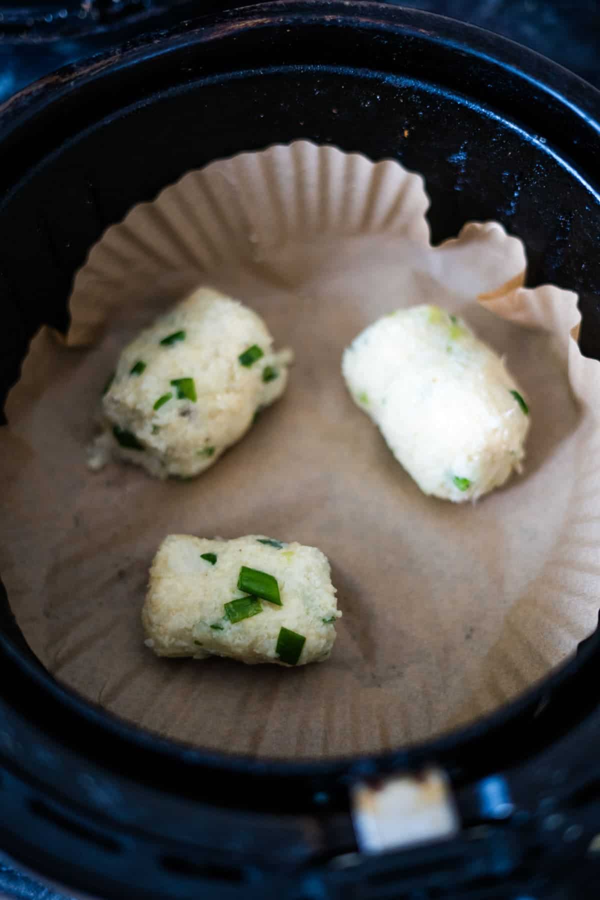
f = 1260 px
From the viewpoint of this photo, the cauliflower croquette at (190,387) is 33.5cm away.
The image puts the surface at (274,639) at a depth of 30.7cm.
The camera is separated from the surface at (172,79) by 32.0cm.
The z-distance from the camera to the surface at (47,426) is 34.2cm.
